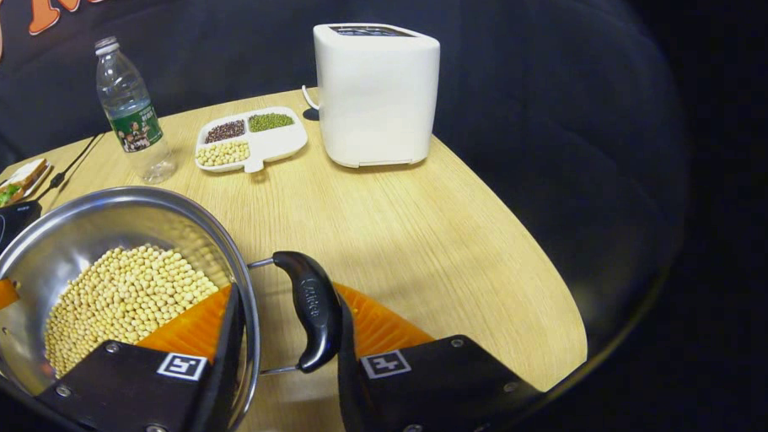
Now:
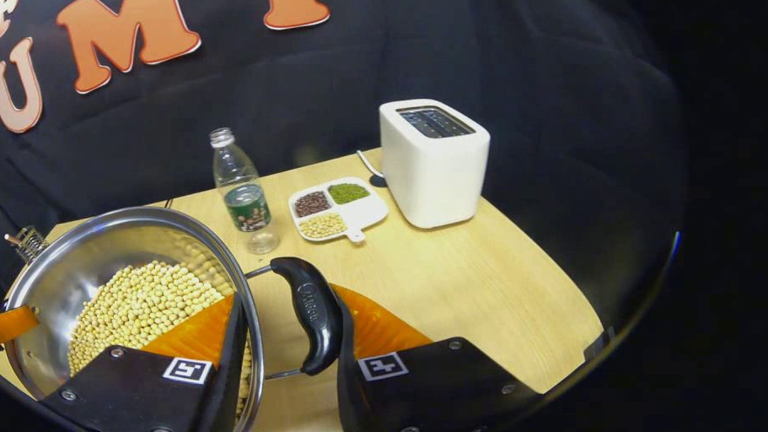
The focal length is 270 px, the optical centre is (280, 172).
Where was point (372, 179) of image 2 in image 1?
[306, 112]
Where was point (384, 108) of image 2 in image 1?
[318, 27]
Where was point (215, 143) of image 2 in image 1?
[97, 50]
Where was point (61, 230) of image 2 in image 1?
[13, 176]
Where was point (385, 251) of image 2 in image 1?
[293, 192]
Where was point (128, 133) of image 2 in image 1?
[71, 70]
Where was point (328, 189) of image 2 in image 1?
[249, 118]
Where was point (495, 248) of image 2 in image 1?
[452, 204]
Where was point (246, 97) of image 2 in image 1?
[185, 29]
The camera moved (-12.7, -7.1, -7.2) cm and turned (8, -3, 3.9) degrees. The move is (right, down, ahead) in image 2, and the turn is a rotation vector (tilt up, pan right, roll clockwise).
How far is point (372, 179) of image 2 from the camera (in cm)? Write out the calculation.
Match in image 1: (306, 112)
Lens distortion: too large to triangulate
Depth ~ 53.8 cm
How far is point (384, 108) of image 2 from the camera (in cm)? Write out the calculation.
Match in image 1: (318, 27)
Lens distortion: too large to triangulate
Depth ~ 45.5 cm
